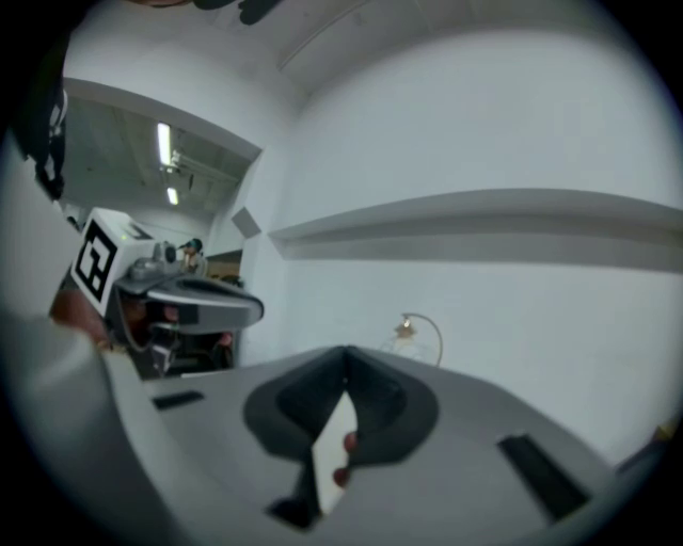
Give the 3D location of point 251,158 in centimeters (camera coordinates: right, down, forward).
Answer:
(-75.9, -89.6, 104.9)

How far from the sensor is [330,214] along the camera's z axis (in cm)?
59.7

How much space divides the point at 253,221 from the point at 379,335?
3.168 ft

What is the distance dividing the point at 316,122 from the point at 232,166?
253.3 centimetres

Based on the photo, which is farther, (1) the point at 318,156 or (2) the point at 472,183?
(1) the point at 318,156

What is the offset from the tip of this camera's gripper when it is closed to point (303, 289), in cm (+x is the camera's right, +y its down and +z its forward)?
(-22.5, 6.8, 78.3)

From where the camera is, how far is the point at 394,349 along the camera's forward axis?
0.346 metres

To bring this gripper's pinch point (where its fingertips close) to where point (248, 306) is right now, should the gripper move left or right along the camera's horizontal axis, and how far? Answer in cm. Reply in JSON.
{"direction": "left", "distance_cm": 8.0}

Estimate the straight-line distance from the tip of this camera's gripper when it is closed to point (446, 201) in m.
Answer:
0.458

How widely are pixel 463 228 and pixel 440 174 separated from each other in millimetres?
194

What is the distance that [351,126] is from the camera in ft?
2.063

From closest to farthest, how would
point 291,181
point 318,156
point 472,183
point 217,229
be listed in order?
point 472,183 < point 318,156 < point 291,181 < point 217,229

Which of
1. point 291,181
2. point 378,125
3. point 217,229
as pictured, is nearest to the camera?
point 378,125

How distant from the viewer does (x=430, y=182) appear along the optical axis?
0.372m

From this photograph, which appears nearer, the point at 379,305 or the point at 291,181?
the point at 379,305

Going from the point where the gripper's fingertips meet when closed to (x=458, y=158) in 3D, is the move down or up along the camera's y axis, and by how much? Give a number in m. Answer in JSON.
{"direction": "up", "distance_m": 0.348}

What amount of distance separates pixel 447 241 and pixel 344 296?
463 mm

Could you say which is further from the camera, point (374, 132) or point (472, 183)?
point (374, 132)

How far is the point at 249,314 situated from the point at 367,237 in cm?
59.4

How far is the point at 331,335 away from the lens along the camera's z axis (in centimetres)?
71.6

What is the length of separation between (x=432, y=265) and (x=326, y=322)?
53.4 cm

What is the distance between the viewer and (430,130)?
0.383m

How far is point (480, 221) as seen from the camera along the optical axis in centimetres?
40.4

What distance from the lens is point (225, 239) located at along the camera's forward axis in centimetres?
212.2

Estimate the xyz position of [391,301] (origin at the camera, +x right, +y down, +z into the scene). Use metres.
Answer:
(0.169, 0.121, 0.566)

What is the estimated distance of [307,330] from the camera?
82.0 centimetres

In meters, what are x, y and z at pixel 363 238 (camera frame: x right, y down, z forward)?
(0.081, -0.129, 0.683)
